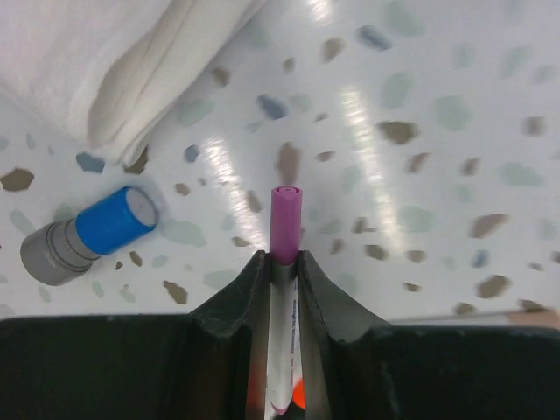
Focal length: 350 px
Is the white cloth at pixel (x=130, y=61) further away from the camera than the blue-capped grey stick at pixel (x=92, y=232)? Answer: No
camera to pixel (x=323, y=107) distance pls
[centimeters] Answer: 17.5 cm
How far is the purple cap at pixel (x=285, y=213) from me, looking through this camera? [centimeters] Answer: 13.4 cm
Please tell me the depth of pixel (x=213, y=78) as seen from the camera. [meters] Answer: 0.172 m
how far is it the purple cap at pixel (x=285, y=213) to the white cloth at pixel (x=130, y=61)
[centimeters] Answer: 9.1 cm
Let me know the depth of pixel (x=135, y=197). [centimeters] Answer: 17.9 cm
